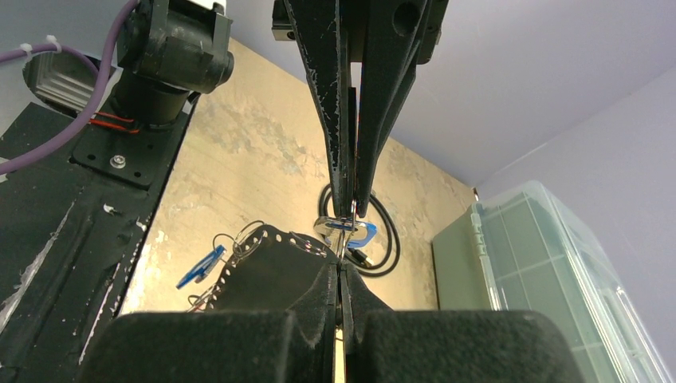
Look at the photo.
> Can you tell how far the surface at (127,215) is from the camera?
32.3 cm
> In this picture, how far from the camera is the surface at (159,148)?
37.3 cm
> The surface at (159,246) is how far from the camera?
33.0 cm
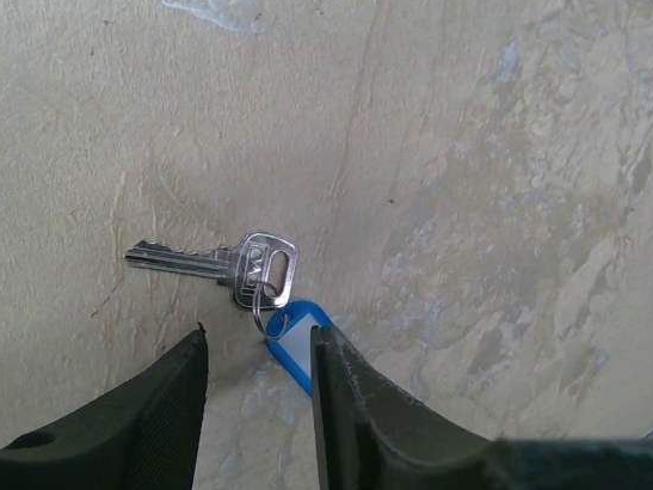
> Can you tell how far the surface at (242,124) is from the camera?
15.2 cm
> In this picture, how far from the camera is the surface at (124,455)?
6.8 cm
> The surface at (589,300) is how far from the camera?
24.2 cm
